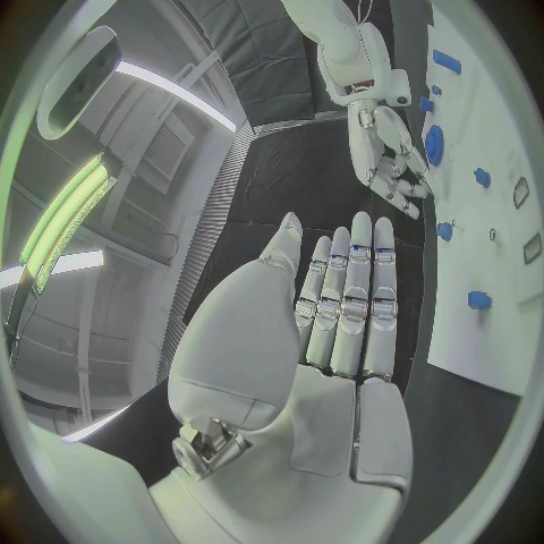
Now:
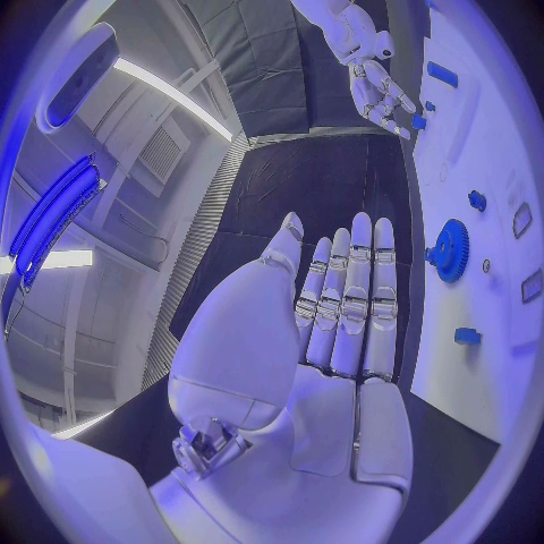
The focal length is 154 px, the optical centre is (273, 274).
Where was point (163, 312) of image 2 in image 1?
[176, 305]
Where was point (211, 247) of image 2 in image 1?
[221, 239]
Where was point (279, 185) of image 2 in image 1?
[286, 172]
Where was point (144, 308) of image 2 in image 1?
[157, 304]
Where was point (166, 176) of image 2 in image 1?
[171, 172]
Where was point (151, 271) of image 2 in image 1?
[162, 266]
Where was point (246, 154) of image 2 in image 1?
[252, 144]
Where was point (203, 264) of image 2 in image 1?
[214, 256]
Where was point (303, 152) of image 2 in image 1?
[309, 138]
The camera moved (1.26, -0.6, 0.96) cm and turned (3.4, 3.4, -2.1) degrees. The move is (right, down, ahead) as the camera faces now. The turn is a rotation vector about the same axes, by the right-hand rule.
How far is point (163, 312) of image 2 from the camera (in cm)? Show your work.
In image 1: (176, 305)
Lens distortion: too large to triangulate
Estimated depth ≈ 125.5 cm
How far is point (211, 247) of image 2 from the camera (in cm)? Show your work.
In image 1: (221, 239)
Lens distortion: too large to triangulate
Estimated depth ≈ 112.9 cm
